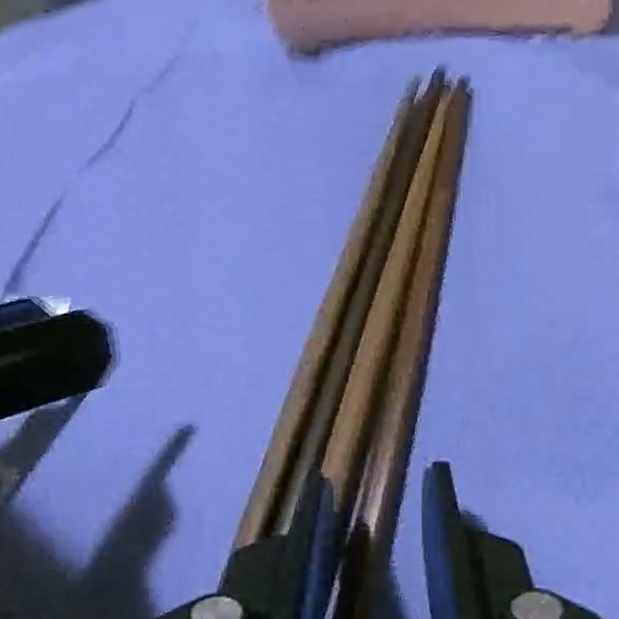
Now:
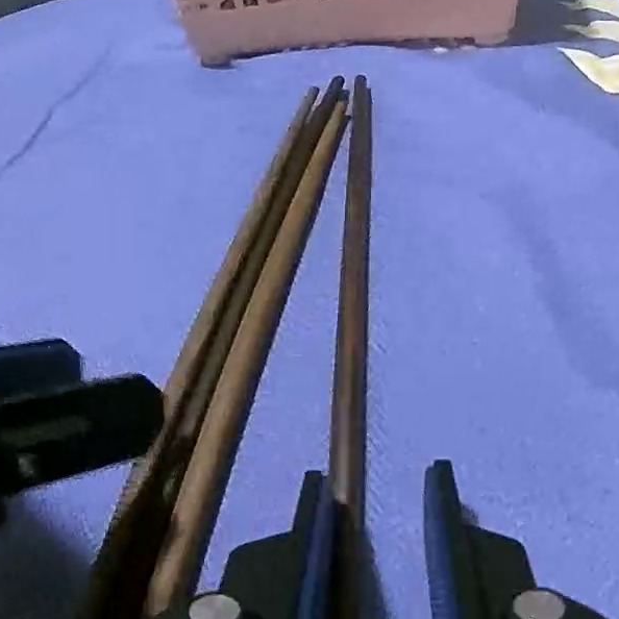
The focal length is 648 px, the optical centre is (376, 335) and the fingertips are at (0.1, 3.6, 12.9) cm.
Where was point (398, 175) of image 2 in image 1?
[502, 170]
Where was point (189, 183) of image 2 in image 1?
[293, 184]
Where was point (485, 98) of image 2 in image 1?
[586, 91]
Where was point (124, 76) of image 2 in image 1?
[208, 67]
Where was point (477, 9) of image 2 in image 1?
out of view
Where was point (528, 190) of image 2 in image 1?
out of view
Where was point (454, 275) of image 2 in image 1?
[567, 275]
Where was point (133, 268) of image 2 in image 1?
[240, 273]
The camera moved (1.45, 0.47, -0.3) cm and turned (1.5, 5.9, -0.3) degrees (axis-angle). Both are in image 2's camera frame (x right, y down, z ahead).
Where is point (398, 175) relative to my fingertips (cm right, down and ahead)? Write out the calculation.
Match in image 1: (502, 170)
Lens distortion: too large to triangulate
Estimated depth ≈ 19.7 cm
Right of the camera = (x − centre x) × depth / focal length = (398 − 376) × 19.7 / 648 = 0.7 cm
Down from the camera = (y − centre y) × depth / focal length = (175 − 335) × 19.7 / 648 = -4.9 cm
From the fingertips = (right, down, depth) − fingertips = (0.7, -4.9, 19.7) − (0.1, 3.6, 12.9) = (0.6, -8.5, 6.8) cm
Between the fingers? no
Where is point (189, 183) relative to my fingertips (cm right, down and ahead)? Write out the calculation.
Match in image 1: (293, 184)
Lens distortion: too large to triangulate
Estimated depth ≈ 21.2 cm
Right of the camera ≈ -6.4 cm
Down from the camera ≈ -5.2 cm
From the fingertips = (right, down, depth) − fingertips = (-6.4, -5.2, 21.2) − (0.1, 3.6, 12.9) = (-6.5, -8.8, 8.3) cm
Between the fingers? no
